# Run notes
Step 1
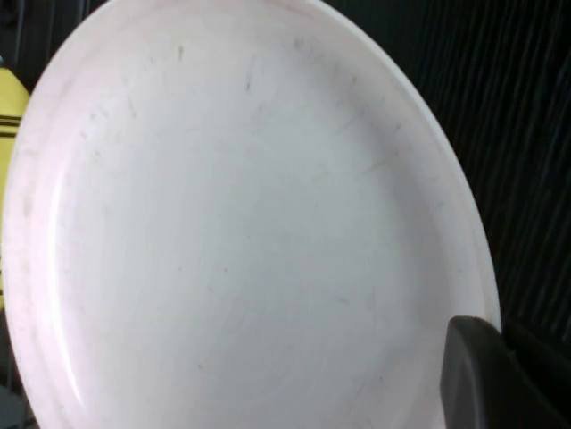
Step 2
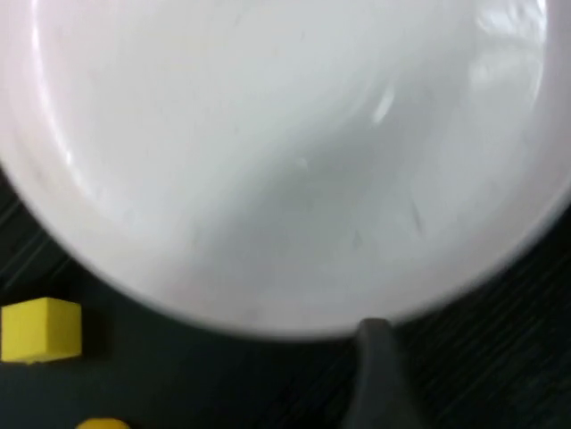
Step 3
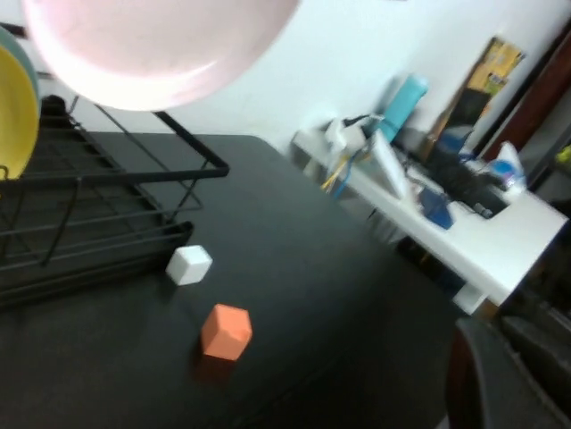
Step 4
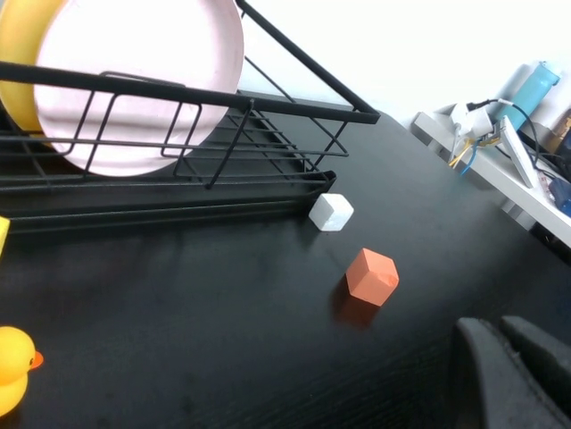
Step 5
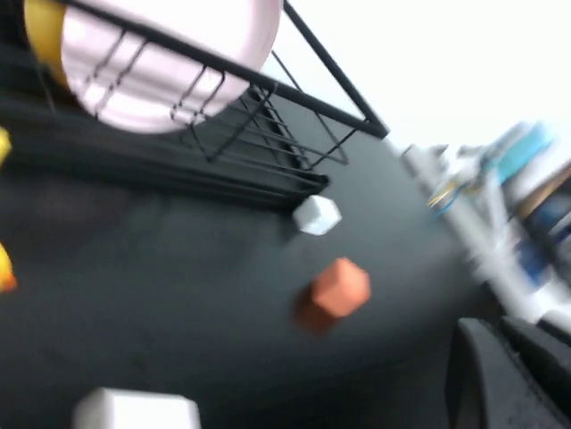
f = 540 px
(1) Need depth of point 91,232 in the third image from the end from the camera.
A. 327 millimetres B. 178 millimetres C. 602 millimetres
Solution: C. 602 millimetres
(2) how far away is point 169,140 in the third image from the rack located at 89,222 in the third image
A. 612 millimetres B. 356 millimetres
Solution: B. 356 millimetres
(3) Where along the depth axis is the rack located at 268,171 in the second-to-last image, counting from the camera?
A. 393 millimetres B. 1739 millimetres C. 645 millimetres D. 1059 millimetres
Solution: C. 645 millimetres
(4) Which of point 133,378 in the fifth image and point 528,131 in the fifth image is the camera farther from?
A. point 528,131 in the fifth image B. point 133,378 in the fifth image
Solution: A. point 528,131 in the fifth image
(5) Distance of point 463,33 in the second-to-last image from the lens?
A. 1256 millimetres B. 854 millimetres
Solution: A. 1256 millimetres
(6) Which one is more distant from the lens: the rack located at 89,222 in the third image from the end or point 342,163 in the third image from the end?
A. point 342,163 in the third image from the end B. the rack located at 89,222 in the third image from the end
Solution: A. point 342,163 in the third image from the end
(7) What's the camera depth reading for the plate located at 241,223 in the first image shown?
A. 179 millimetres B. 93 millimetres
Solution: A. 179 millimetres
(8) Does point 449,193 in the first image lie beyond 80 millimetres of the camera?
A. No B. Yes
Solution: B. Yes
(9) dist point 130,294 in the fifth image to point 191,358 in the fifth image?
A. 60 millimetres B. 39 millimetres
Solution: A. 60 millimetres
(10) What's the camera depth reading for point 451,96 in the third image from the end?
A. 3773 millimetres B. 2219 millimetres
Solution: B. 2219 millimetres
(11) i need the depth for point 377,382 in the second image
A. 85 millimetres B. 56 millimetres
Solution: A. 85 millimetres
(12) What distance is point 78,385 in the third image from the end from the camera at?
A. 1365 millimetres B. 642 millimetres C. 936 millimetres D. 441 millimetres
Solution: D. 441 millimetres
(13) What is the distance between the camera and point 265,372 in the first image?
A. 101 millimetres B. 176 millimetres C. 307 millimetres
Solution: B. 176 millimetres
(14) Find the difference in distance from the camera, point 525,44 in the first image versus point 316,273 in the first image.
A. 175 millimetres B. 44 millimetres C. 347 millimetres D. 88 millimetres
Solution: D. 88 millimetres
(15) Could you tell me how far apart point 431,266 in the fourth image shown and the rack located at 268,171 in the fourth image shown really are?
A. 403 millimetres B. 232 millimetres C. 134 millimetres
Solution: B. 232 millimetres
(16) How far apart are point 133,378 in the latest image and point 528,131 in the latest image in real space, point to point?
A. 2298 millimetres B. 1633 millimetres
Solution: B. 1633 millimetres
